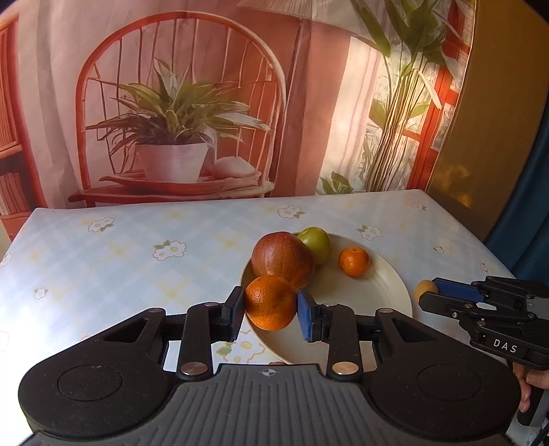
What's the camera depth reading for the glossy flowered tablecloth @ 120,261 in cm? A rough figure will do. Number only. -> 29
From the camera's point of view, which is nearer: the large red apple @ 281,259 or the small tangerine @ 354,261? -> large red apple
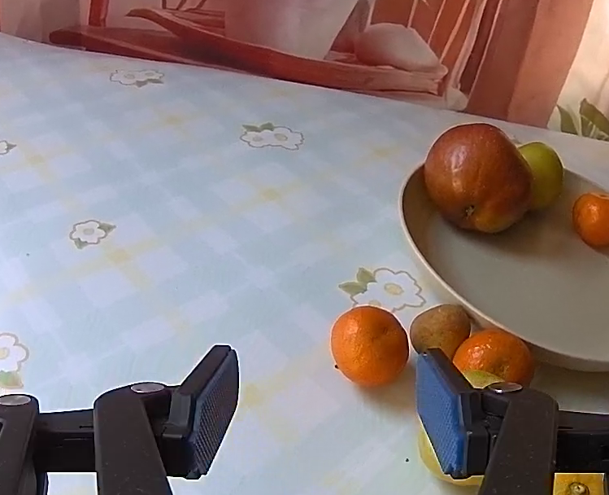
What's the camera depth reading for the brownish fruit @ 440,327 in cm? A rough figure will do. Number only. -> 28
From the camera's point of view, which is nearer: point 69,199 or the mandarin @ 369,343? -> mandarin @ 369,343
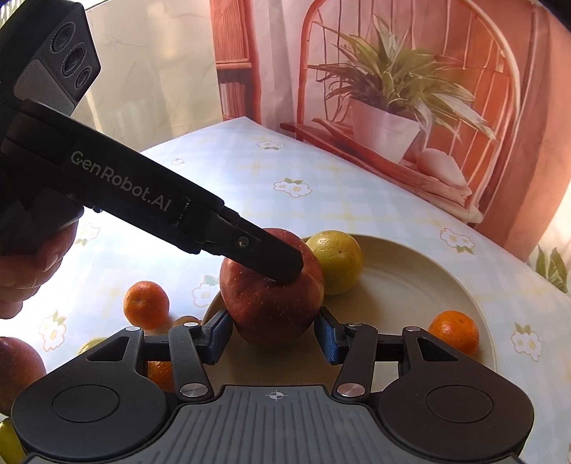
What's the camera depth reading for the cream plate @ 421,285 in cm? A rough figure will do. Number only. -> 18
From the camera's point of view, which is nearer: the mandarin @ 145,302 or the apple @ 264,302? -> apple
